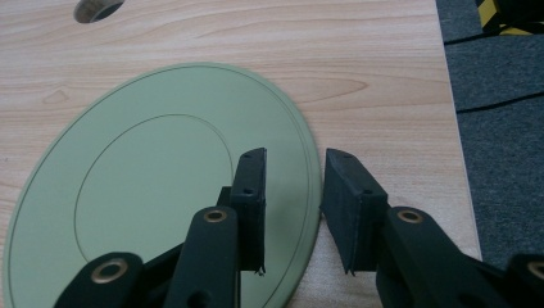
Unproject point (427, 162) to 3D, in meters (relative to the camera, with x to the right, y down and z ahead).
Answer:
(0.067, 0.004, 0.119)

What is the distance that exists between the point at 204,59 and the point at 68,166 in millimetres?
98

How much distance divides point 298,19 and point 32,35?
8.82 inches

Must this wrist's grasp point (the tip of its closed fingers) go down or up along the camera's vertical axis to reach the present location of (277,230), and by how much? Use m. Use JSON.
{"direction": "down", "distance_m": 0.025}

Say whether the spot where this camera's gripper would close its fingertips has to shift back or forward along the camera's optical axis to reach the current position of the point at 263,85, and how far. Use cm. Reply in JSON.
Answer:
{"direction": "forward", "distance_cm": 3.7}

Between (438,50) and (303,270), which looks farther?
(438,50)

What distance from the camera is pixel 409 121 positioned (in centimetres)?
12.9

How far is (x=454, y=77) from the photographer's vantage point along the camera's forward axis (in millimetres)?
830

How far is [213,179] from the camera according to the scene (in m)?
0.130

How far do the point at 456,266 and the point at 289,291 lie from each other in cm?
6.5

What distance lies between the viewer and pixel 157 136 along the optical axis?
5.84 inches

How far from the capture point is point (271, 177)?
0.407 ft

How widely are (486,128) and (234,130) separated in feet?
2.800

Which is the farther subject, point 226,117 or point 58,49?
point 58,49

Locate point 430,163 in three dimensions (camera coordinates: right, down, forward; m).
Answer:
(0.068, 0.004, 0.118)

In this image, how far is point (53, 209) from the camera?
14.0 centimetres

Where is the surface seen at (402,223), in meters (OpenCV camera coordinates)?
(0.031, 0.017, 0.065)

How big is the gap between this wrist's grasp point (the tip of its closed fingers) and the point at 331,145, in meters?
0.029

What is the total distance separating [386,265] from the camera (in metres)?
0.069

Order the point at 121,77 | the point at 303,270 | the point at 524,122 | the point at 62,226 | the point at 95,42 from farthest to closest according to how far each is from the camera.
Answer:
the point at 524,122, the point at 95,42, the point at 121,77, the point at 62,226, the point at 303,270

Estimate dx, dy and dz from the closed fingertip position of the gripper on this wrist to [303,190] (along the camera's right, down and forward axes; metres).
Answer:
(0.005, 0.009, 0.006)

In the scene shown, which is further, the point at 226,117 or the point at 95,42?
the point at 95,42

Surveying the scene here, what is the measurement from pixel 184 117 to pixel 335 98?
8.1cm

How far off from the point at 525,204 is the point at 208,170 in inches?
32.39

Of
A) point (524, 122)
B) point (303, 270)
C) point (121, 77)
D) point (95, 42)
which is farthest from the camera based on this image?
point (524, 122)

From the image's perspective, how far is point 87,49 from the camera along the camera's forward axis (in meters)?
0.206

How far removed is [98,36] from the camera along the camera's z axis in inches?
8.29
